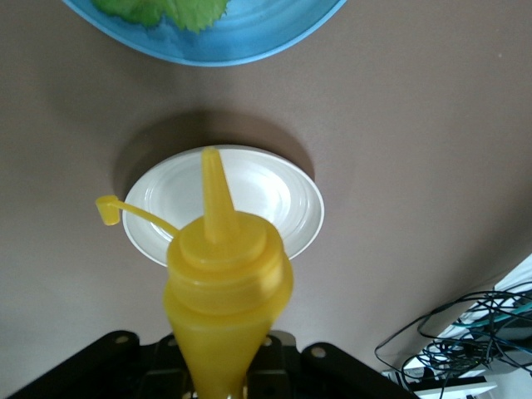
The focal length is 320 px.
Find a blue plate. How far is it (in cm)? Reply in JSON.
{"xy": [255, 29], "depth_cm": 20.6}
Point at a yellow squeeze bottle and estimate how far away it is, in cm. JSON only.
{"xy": [228, 290], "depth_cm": 9.0}
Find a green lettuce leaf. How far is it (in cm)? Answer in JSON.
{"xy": [193, 16], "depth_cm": 17.3}
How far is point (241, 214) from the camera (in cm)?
10.7
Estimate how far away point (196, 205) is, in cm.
33.1
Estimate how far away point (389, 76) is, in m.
0.252
